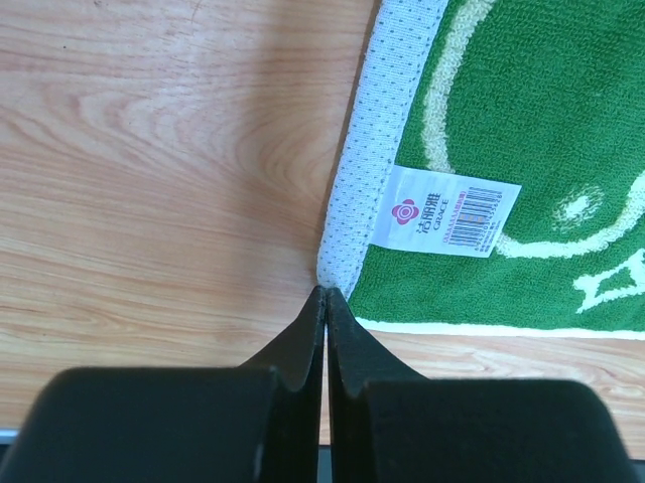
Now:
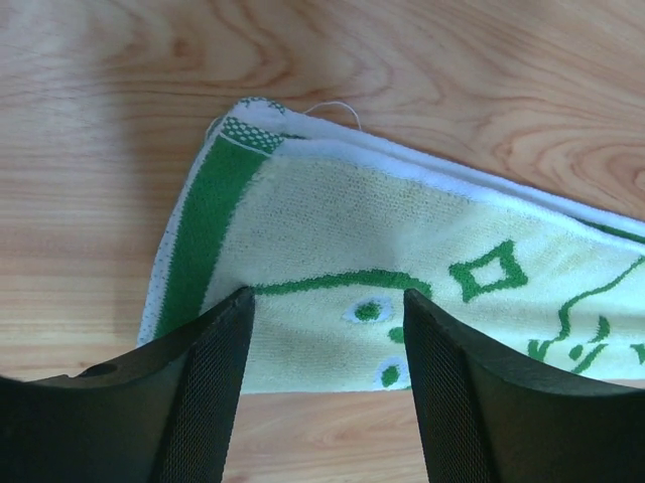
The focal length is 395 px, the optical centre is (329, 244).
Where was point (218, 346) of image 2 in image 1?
on the gripper
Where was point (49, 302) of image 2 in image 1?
out of view
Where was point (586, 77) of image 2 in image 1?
out of view
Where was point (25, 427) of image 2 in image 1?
on the gripper
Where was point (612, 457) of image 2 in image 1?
on the gripper
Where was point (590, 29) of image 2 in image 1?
out of view
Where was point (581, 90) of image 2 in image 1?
out of view
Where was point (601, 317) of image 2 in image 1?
out of view
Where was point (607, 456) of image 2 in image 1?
on the gripper
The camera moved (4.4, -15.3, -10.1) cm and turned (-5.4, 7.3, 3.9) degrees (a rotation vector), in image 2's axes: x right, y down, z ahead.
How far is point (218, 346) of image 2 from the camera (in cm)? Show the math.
Match in image 1: it moves with the camera, so can't triangulate
Depth by eye ≈ 10.3 cm
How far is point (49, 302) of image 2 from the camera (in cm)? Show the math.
Match in image 1: out of view, so can't triangulate
Depth by eye ≈ 13.1 cm
